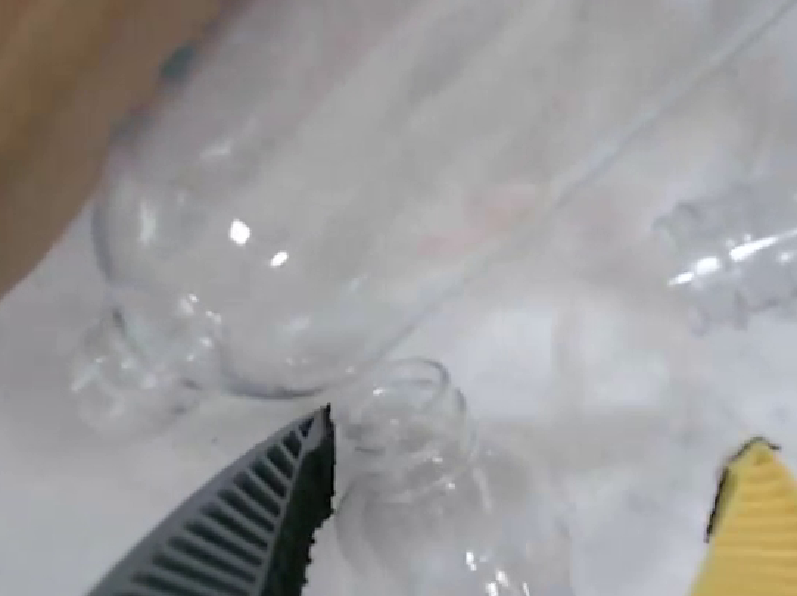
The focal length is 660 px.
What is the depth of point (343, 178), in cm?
10.8
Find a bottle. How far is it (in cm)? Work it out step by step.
Pixel: (454, 545)
Edge pixels: (341, 547), (552, 508)
Size in the image = √((552 − 341)² + (547 − 508)²) = 215 px
Real size ≈ 4.6 cm
Depth = focal length × real size ÷ size in the image = 660 × 4.6 ÷ 215 = 14.1 cm
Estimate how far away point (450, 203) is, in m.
0.111
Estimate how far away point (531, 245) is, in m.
0.114
